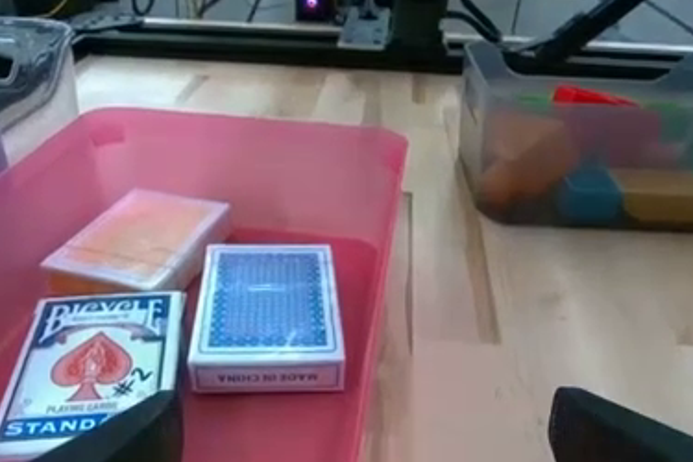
The z-distance from the camera to the blue card deck at (267, 337) is twenty-six centimetres.
To grasp the blue card deck at (267, 337), the gripper must open about six centimetres.
